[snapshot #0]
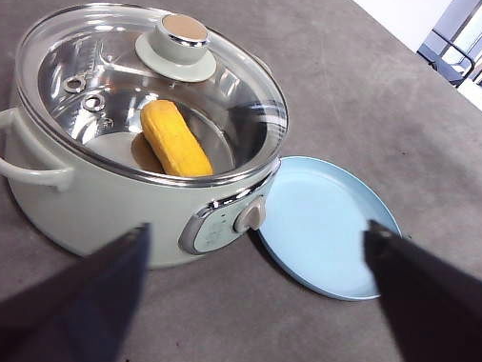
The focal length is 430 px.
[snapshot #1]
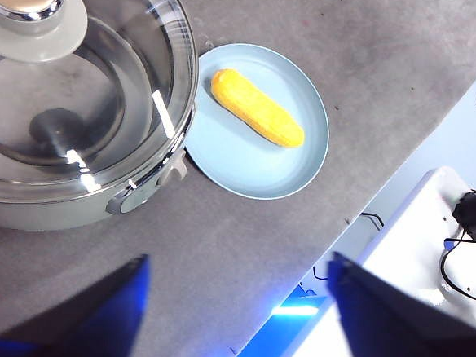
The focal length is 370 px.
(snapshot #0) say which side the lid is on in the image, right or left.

Left

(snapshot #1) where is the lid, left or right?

Left

